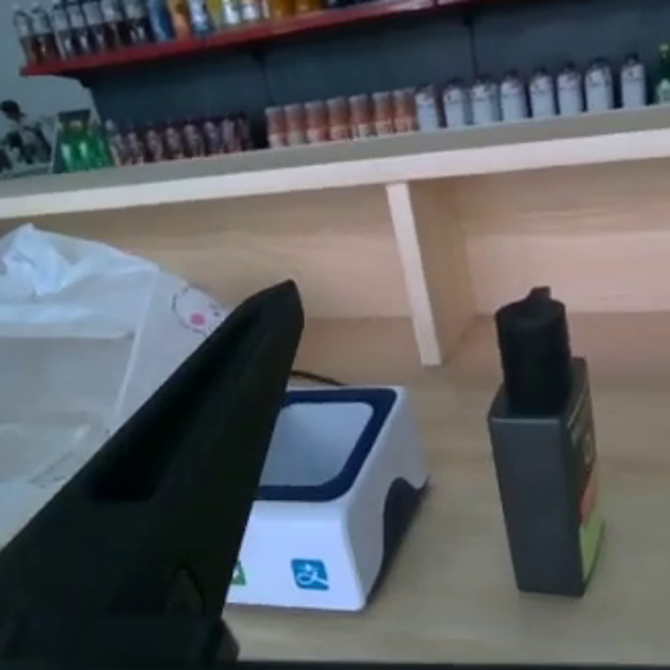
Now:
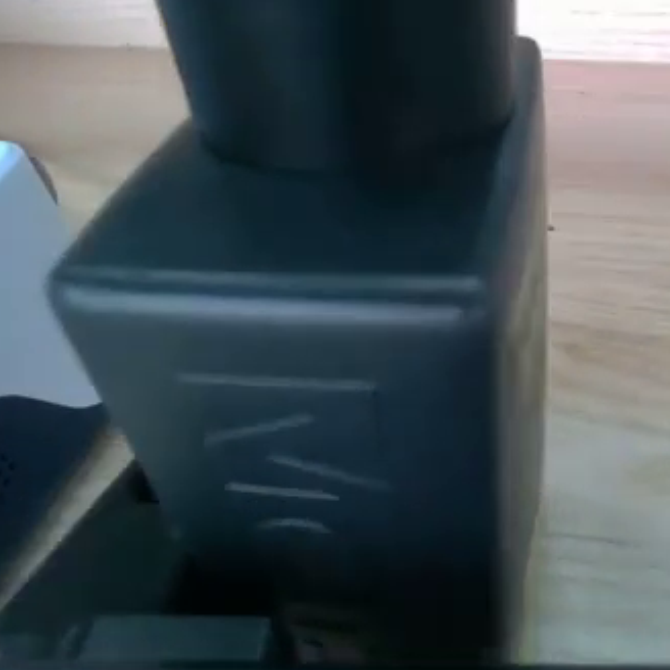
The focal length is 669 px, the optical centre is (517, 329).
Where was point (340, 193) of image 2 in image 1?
[543, 406]
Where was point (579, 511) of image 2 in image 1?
[623, 537]
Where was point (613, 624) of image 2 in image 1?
[635, 576]
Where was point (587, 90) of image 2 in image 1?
[636, 335]
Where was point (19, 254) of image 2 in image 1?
[405, 428]
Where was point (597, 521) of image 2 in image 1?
[631, 541]
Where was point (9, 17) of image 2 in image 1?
[314, 306]
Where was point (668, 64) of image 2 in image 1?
out of view
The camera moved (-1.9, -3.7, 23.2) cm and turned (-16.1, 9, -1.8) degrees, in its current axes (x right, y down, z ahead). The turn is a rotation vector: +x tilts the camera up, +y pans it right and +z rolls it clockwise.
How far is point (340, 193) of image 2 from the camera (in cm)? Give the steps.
Same point in image 1: (543, 406)
Lens distortion: small
Corrected for the turn = (543, 406) rotated by (16.1, -9, 1.8) degrees = (437, 215)
Disparity in x = 437 − 340 = 97 px
Pixels from centre = 437 − 517 = -80 px
Depth = (focal length × move right − pixels from centre × move ahead) ÷ disparity = (669 × (-1.9) − (-80) × 23.2) ÷ 97 = (-1271.1 − (-1856)) ÷ 97 = 584.9 ÷ 97 = 6.0 cm
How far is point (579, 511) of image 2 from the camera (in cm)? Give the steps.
Same point in image 1: (623, 537)
Lens distortion: small
Corrected for the turn = (623, 537) rotated by (16.1, -9, 1.8) degrees = (511, 343)
Disparity in y = 343 − 511 = -168 px
Pixels from centre = 343 − 329 = 14 px
Depth = (focal length × move down − pixels from centre × move ahead) ÷ disparity = (669 × (-3.7) − 14 × 23.2) ÷ (-168) = (-2475.3 − 324.8) ÷ (-168) = -2800.1 ÷ (-168) = 16.7 cm
